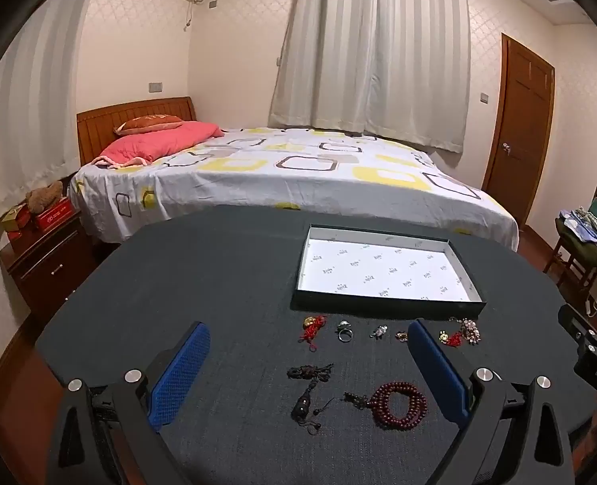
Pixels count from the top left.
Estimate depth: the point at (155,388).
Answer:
0.061 m.
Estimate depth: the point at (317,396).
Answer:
0.239 m.
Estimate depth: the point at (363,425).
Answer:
0.205 m.
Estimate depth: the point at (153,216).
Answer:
0.825 m.
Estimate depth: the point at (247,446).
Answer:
0.182 m.
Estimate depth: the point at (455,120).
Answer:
1.570 m.
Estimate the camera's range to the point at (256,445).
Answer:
0.184 m.
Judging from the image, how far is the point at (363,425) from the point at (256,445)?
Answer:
0.118 m.
